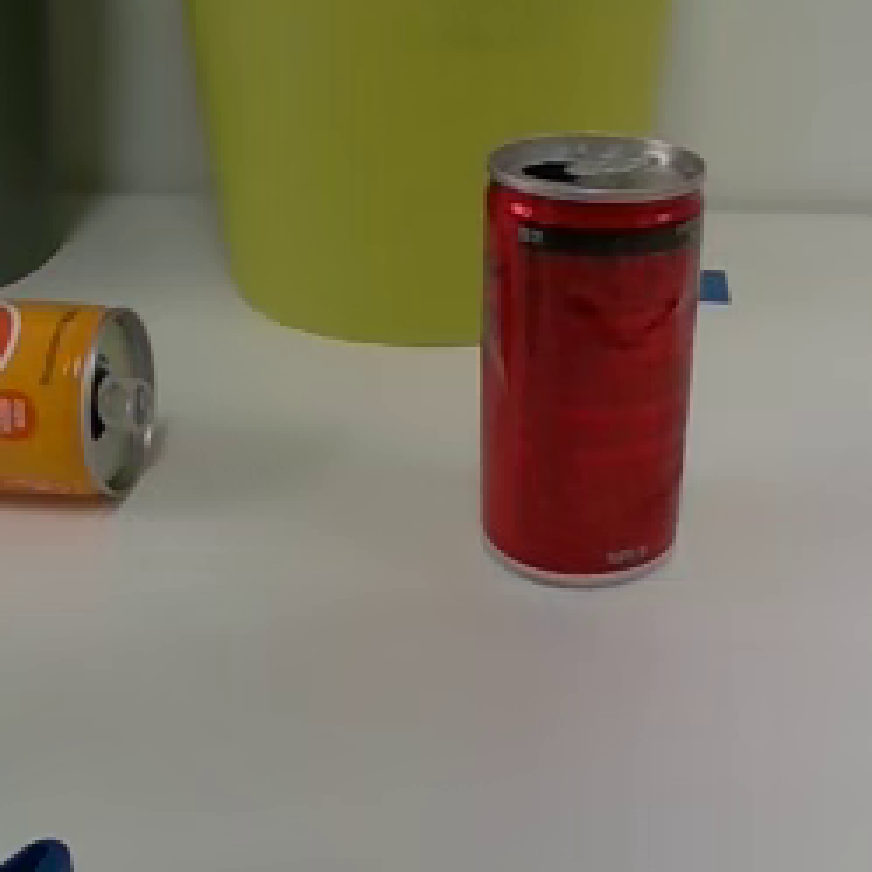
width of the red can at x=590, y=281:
50 mm
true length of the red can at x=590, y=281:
111 mm
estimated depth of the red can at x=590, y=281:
311 mm
